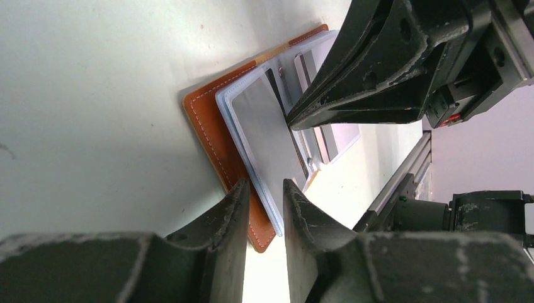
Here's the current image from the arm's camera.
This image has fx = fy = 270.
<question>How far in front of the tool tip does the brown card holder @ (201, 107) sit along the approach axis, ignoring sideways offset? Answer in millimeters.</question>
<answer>20</answer>
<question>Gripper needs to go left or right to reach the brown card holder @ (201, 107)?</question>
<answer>left</answer>
